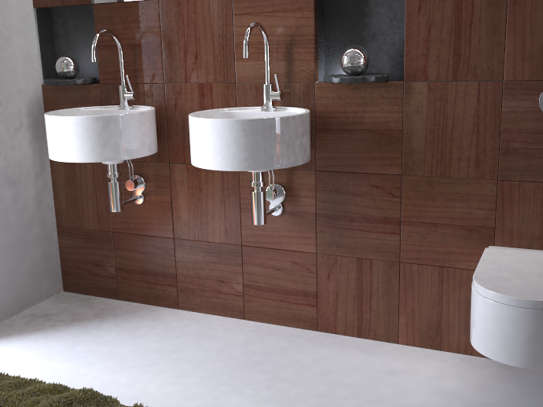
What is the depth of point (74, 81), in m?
2.94
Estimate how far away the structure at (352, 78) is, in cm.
240.6
